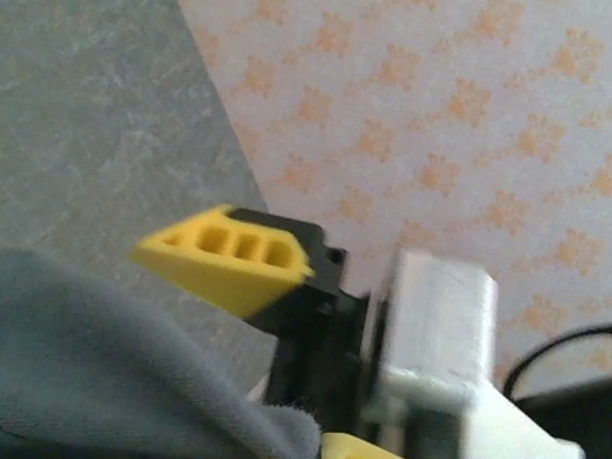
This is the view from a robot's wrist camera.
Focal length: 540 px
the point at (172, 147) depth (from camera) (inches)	24.4
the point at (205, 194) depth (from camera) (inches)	25.3
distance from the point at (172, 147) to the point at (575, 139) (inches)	17.8
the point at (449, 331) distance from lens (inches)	5.0
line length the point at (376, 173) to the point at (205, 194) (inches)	9.0
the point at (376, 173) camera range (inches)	28.4
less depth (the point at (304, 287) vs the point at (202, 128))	point at (304, 287)
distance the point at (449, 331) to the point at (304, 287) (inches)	3.0
